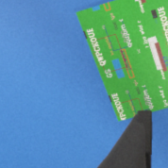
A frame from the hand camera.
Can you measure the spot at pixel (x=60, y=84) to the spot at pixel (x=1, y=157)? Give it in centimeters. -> approx. 16.1 cm
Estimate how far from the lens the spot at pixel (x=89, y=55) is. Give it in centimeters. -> approx. 35.2 cm
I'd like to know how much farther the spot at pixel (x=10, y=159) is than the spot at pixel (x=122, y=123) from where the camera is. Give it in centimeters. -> approx. 7.4 cm
